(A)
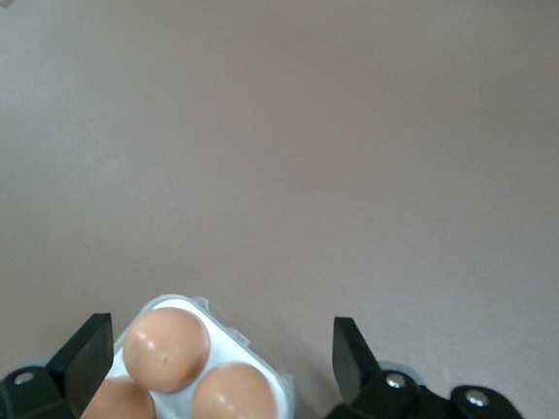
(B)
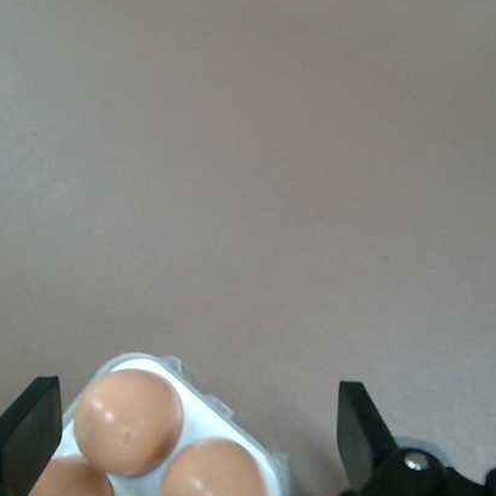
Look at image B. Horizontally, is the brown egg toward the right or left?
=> Left.
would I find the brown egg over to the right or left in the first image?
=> Left.
